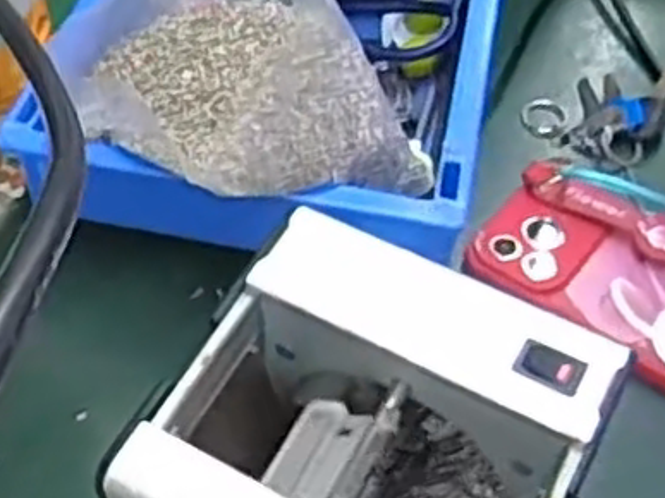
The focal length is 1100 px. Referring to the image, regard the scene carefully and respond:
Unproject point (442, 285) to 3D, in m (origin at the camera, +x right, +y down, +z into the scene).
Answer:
(0.037, 0.013, 0.379)

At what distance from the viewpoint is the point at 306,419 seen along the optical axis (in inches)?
14.79

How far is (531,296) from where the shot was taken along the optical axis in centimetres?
54.9

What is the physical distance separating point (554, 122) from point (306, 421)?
1.026ft

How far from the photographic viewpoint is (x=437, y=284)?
379mm

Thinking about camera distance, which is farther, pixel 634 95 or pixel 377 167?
pixel 634 95

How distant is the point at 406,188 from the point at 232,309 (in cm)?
17.7

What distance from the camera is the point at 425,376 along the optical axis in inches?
14.26

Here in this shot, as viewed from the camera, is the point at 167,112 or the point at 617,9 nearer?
the point at 167,112

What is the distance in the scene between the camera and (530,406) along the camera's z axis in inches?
13.75

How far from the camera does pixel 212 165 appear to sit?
47.3cm

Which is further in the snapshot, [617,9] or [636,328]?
[617,9]

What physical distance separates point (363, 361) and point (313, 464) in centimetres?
3.9

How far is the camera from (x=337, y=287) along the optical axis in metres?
0.380

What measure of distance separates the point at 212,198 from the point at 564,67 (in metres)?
0.272

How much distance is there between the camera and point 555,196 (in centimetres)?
57.4

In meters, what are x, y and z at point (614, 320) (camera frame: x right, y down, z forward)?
(0.134, 0.034, 0.537)

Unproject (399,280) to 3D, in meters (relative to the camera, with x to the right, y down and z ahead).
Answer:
(0.023, 0.011, 0.380)

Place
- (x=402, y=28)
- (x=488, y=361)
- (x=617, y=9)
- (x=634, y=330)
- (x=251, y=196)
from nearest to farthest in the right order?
(x=488, y=361) → (x=251, y=196) → (x=634, y=330) → (x=402, y=28) → (x=617, y=9)

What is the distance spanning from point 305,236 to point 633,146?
0.289 metres

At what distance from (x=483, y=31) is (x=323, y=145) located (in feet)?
0.427

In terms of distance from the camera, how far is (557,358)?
13.97 inches

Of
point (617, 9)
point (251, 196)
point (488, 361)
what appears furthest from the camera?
point (617, 9)
